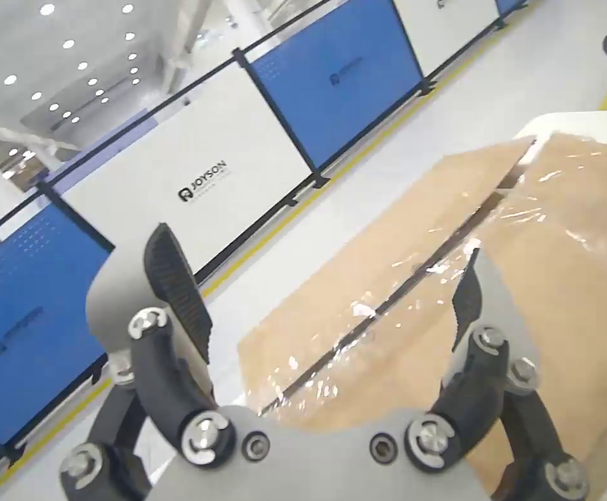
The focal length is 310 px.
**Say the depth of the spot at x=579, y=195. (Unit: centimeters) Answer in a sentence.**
Looking through the camera, the spot at x=579, y=195 is about 19.3cm away.

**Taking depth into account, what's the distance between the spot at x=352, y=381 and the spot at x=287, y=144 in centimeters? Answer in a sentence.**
The straight-line distance between the spot at x=352, y=381 and the spot at x=287, y=144 is 235.9cm.

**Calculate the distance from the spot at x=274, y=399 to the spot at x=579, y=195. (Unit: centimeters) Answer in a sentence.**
Between the spot at x=274, y=399 and the spot at x=579, y=195, the distance is 26.0cm.

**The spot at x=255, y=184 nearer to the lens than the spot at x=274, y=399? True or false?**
false

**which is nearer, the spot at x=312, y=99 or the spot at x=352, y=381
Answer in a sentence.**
Weighing the spot at x=312, y=99 against the spot at x=352, y=381 for camera distance, the nearer is the spot at x=352, y=381.

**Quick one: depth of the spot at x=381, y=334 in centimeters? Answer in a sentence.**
In this image, the depth of the spot at x=381, y=334 is roughly 21.3cm.

